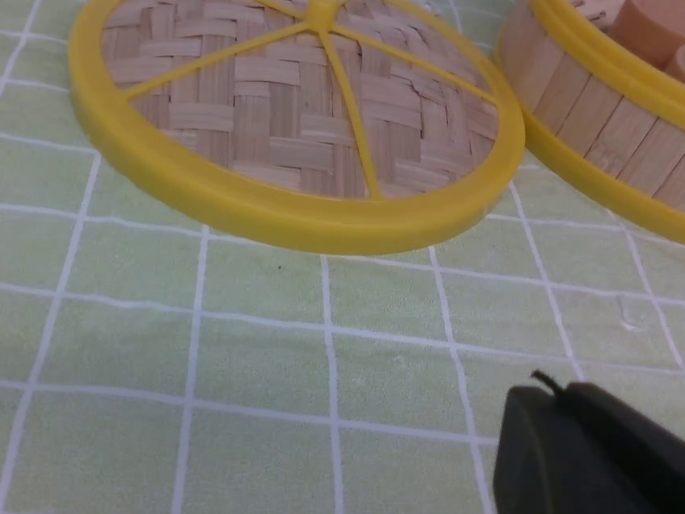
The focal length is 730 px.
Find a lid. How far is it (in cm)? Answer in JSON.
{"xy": [296, 101], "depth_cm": 31.0}
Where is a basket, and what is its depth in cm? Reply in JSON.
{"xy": [627, 138], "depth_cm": 33.3}
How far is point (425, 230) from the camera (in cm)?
29.8
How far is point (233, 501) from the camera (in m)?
0.21
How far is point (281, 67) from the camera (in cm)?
32.0
